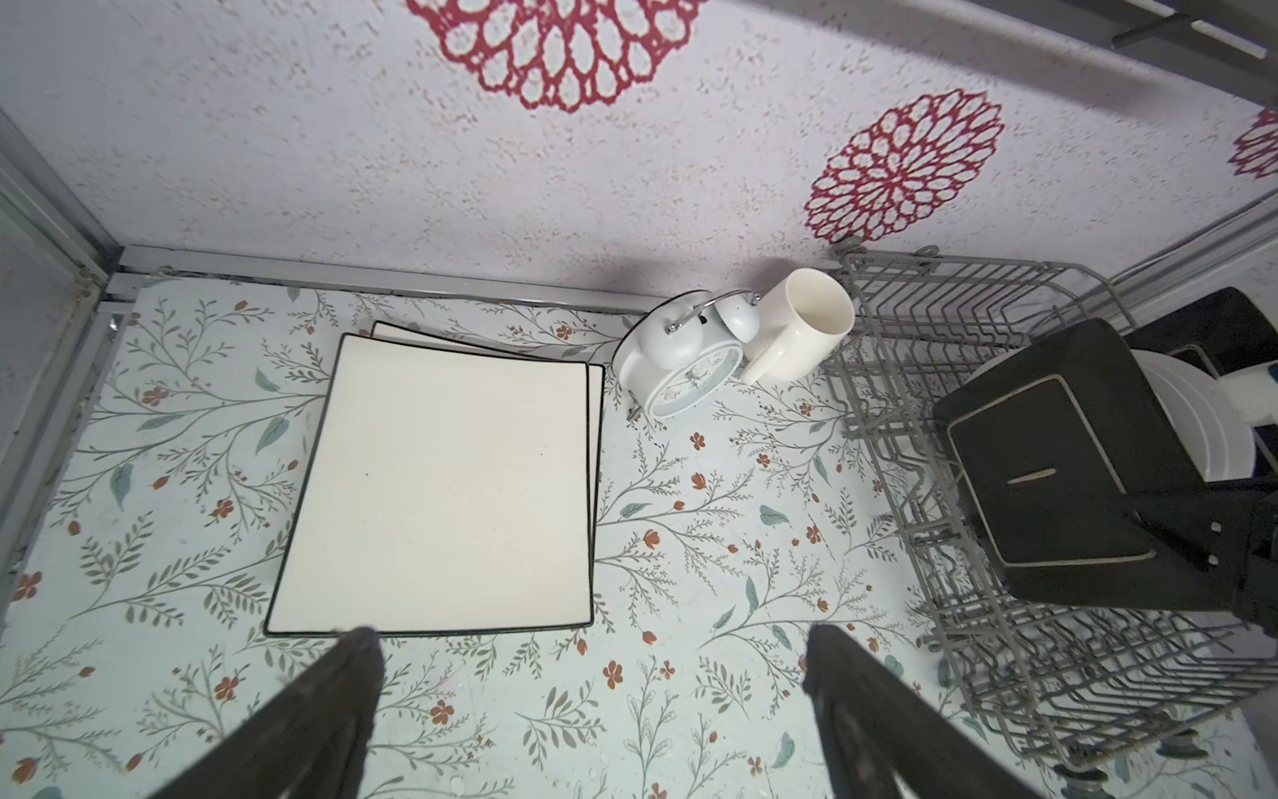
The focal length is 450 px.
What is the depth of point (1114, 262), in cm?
58.5
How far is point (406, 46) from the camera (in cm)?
28.7
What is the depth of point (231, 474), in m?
0.34
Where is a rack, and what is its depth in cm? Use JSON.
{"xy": [1089, 684], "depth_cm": 43.1}
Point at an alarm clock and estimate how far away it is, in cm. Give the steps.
Position in the image: (676, 356)
Edge pixels: (627, 390), (759, 296)
Size in pixels = √((759 - 627)² + (390 - 296)²) = 162 px
True size ≈ 12.7 cm
Distance from the camera = focal length × true size / size in pixels = 450 × 12.7 / 162 = 35.3 cm
